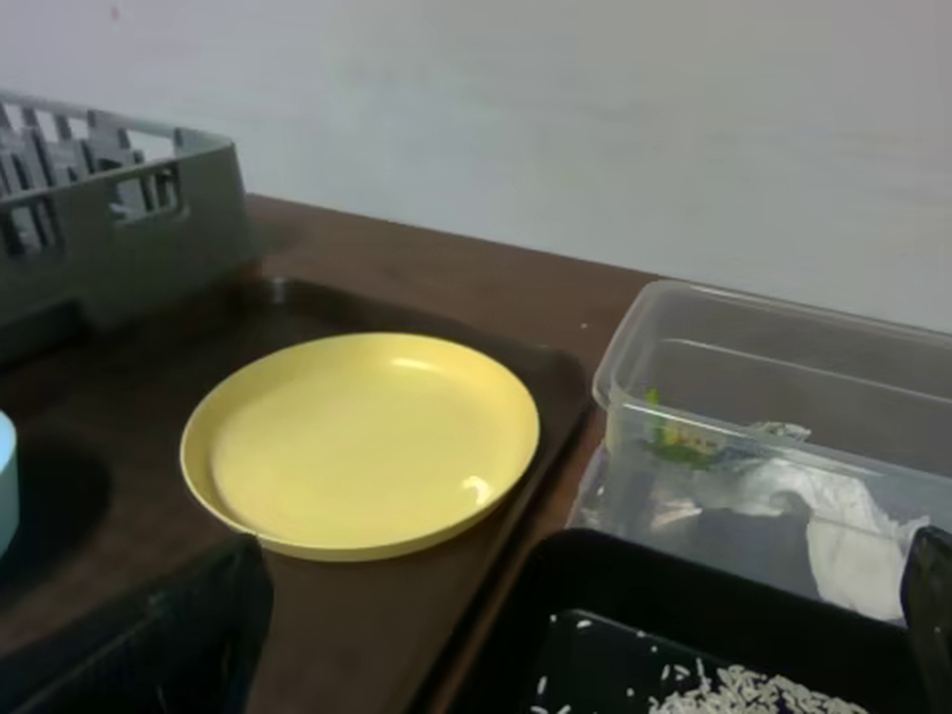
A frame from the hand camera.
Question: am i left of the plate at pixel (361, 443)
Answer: No.

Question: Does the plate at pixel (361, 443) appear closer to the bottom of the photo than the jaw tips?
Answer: No.

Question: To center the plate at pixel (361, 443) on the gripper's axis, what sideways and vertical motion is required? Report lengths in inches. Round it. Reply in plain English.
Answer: The alignment correction needed for the plate at pixel (361, 443) in the tool frame is 5 inches to the left and 5 inches down.

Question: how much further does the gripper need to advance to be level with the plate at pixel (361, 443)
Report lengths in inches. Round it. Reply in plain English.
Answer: Along the tool axis, the plate at pixel (361, 443) sits beyond the tool tip by 9 inches.

